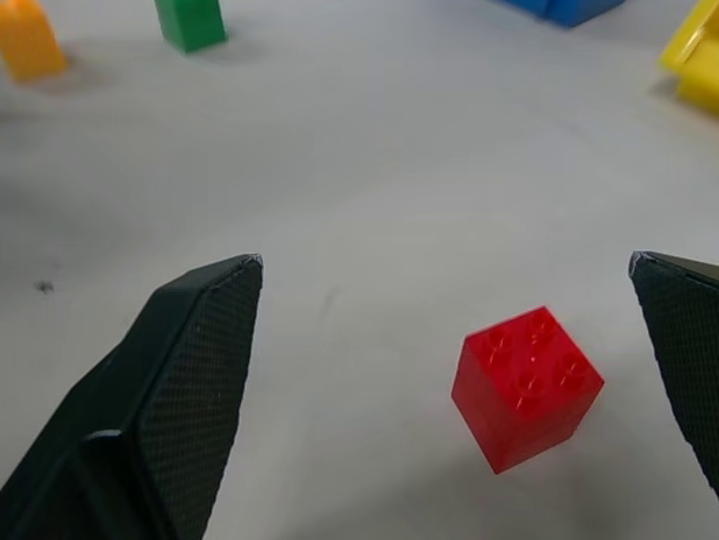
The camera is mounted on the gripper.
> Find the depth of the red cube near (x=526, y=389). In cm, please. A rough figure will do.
15 cm
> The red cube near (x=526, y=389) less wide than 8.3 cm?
yep
